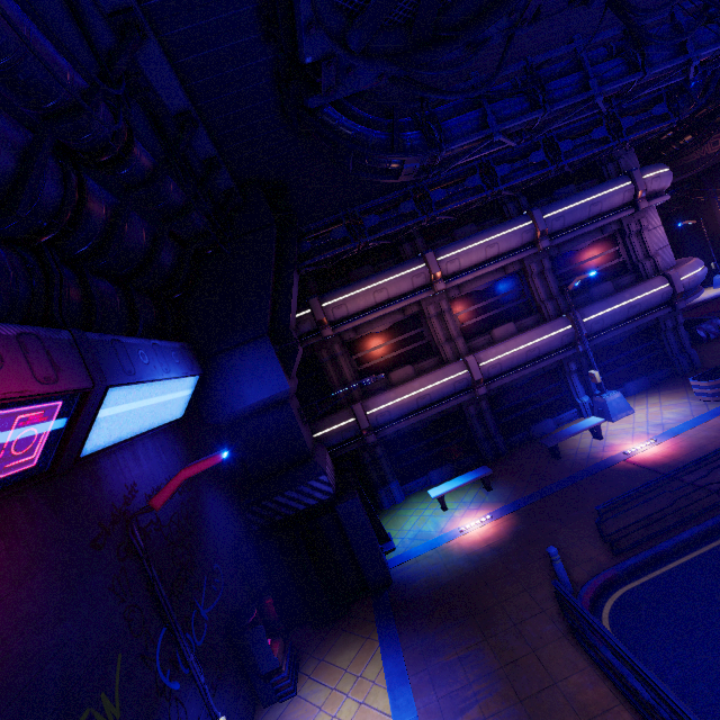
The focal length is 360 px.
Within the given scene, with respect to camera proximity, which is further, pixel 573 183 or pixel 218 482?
pixel 573 183

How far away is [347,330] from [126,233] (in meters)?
9.48

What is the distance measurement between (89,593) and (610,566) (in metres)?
10.3

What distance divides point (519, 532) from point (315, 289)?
11.3m

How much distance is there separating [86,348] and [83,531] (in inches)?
116

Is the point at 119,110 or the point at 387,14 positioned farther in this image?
the point at 387,14

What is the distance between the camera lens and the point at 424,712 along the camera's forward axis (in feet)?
22.4

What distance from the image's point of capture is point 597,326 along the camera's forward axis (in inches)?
610

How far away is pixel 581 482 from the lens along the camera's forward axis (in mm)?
11781

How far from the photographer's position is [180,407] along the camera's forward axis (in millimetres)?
10086

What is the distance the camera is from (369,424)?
47.6ft

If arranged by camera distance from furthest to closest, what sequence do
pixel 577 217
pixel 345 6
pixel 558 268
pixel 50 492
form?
pixel 558 268 → pixel 577 217 → pixel 345 6 → pixel 50 492

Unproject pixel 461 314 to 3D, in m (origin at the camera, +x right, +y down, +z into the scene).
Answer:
(4.58, -2.05, 16.20)

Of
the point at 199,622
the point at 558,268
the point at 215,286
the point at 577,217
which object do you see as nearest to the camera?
the point at 199,622

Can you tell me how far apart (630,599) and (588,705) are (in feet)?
8.61

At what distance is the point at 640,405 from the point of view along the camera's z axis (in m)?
15.2

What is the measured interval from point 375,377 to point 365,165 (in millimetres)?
7501

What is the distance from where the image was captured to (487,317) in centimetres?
1630

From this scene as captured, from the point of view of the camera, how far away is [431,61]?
7047 mm

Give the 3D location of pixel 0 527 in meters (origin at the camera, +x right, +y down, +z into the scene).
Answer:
(-4.59, 2.13, 4.60)

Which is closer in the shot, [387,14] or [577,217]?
[387,14]

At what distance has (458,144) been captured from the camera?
302 inches

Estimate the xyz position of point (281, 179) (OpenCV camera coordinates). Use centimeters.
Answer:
(-248, -573, 1142)
